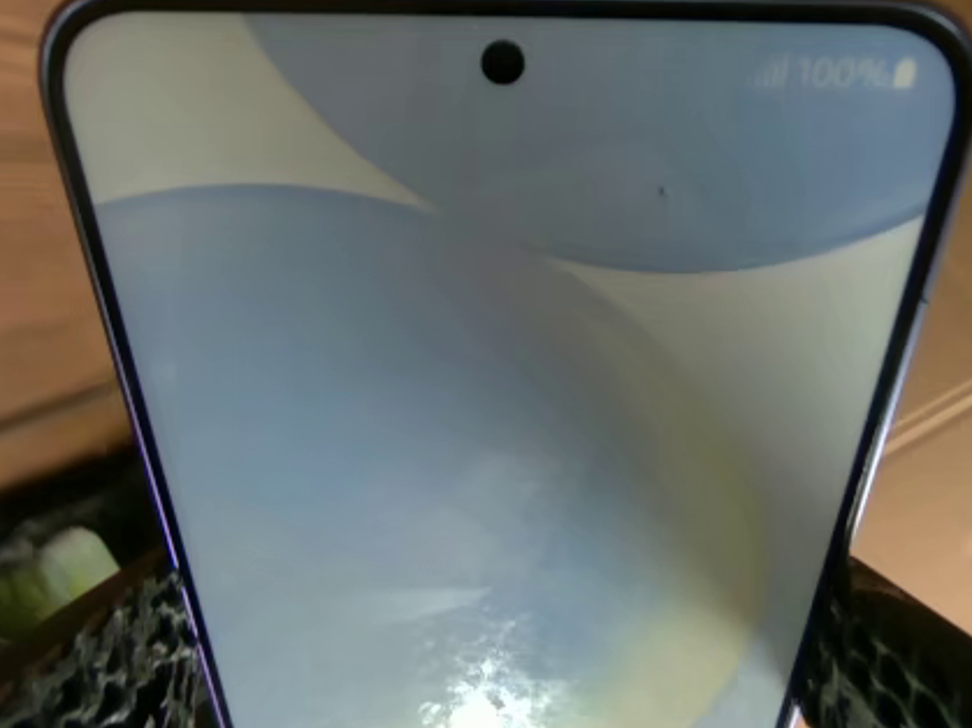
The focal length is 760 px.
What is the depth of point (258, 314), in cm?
7.1
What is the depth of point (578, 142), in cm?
6.3
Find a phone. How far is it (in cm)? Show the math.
Location: (511, 226)
Edge pixels: (113, 354), (904, 363)
Apparent size = √((904 - 113)² + (363 - 354)²) = 791 px
Actual size ≈ 7.6 cm
Depth = focal length × actual size / apparent size = 760 × 7.6 / 791 = 7.3 cm
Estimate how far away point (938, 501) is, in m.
0.893
